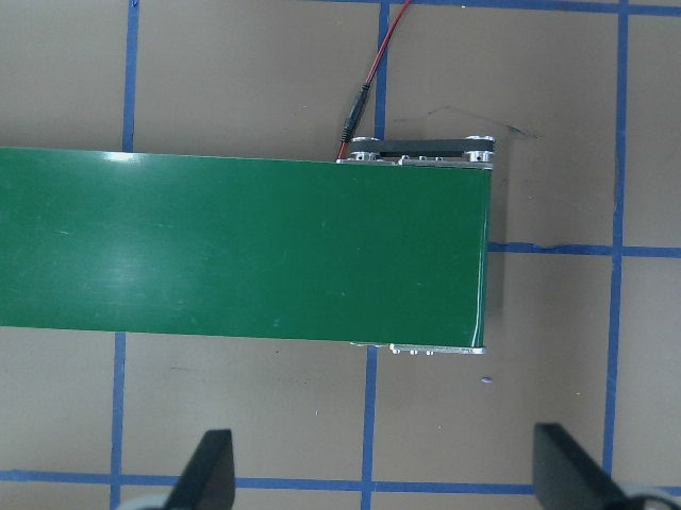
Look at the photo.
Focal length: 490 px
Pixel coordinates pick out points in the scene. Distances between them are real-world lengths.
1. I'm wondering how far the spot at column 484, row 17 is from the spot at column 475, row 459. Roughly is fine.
43 centimeters
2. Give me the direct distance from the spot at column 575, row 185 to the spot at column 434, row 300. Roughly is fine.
20 centimeters
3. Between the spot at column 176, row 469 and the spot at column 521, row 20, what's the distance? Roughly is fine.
55 centimeters
